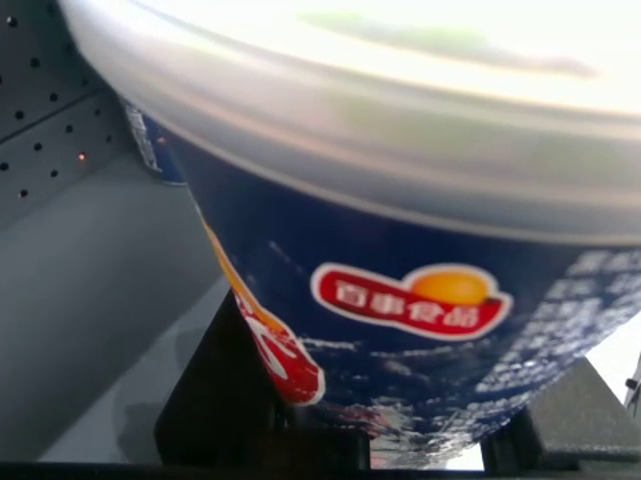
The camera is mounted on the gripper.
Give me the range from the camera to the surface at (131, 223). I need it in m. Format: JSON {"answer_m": 0.296}
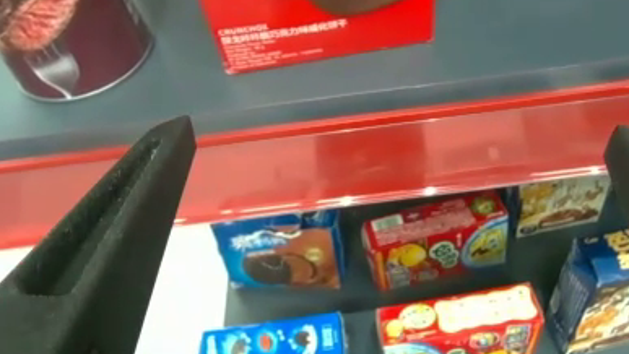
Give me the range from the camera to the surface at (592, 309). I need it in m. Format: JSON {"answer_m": 0.429}
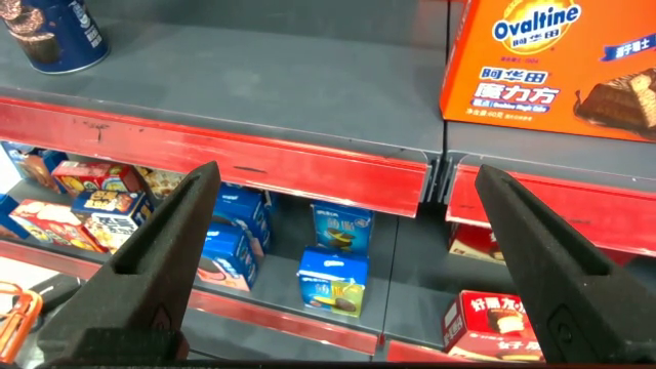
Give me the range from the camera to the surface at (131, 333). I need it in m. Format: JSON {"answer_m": 0.062}
